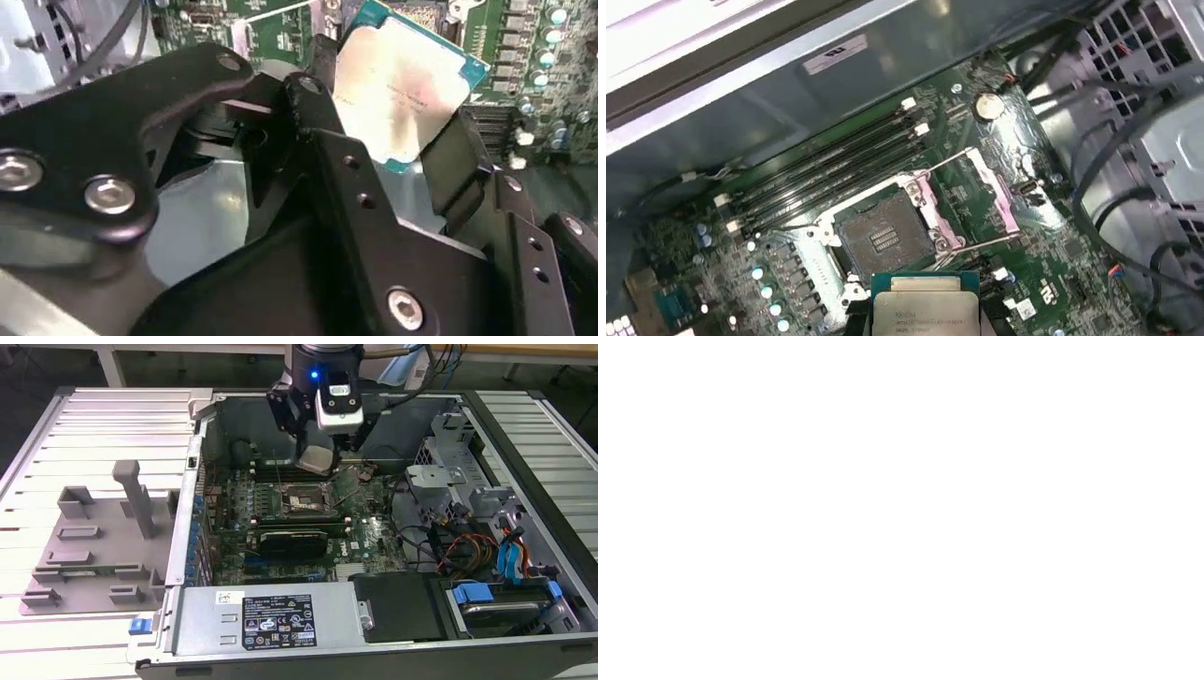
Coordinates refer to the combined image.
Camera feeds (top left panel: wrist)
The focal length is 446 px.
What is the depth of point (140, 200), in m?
0.062
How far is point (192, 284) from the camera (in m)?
0.060
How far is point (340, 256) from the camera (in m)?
0.068
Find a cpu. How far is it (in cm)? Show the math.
Position in the image: (399, 91)
Edge pixels: (337, 57), (447, 121)
Apparent size = sqrt((447 - 337)^2 + (121 - 57)^2) = 127 px
True size ≈ 4.4 cm
Distance = focal length * true size / apparent size = 446 * 4.4 / 127 = 15.5 cm
